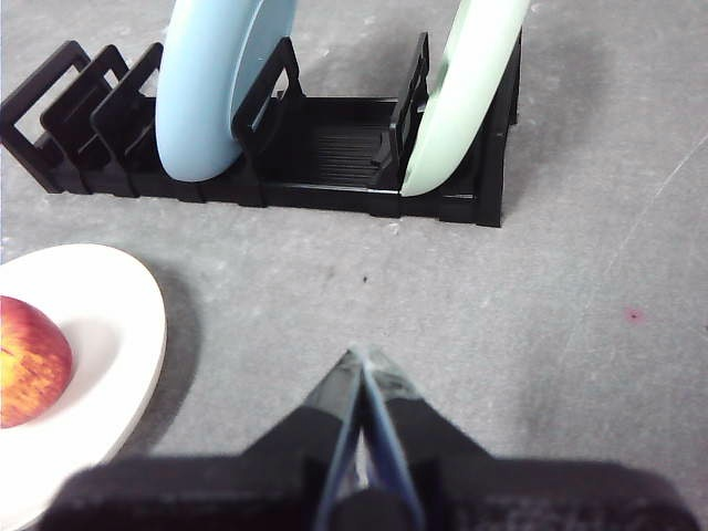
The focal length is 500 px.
The estimated depth of the surface at <66, 384> from the camera is 0.309 m.
The estimated depth of the surface at <85, 147> from the camera is 0.430 m.
The estimated depth of the surface at <373, 89> from the camera is 0.455 m.
The estimated depth of the surface at <447, 268> from the camera is 0.323 m.
The estimated depth of the surface at <522, 408> from the camera is 0.262 m.
The estimated depth of the surface at <455, 500> from the camera is 0.053 m.
The surface at <85, 365> is at a depth of 0.322 m.
